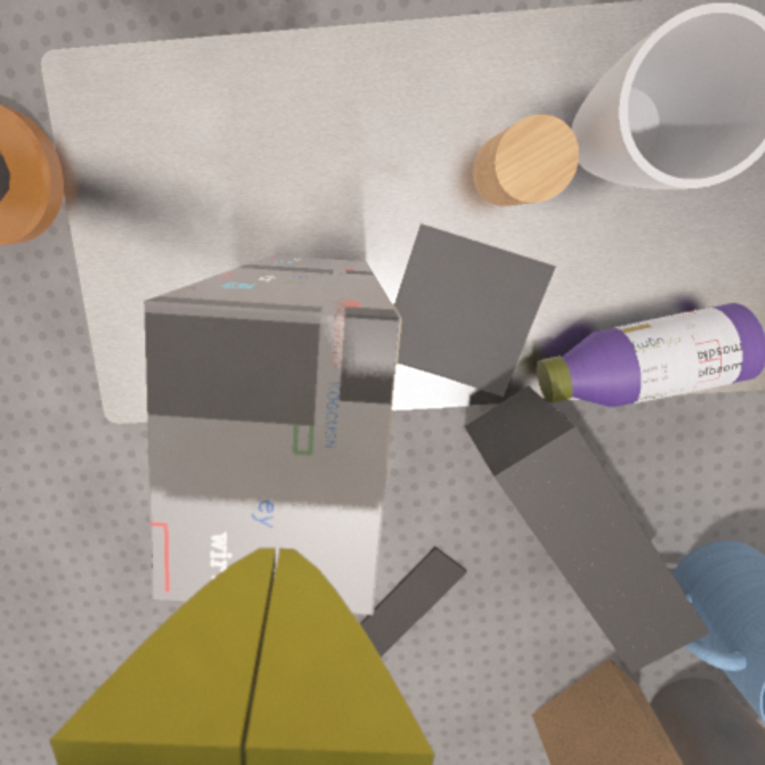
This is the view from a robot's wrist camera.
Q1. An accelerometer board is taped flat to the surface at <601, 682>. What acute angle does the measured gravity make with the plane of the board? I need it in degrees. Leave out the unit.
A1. 0

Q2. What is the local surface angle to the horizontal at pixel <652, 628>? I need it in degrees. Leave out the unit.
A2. 0

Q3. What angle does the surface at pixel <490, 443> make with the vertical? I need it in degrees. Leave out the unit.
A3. 0

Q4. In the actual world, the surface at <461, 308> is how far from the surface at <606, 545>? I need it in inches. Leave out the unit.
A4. 7.0

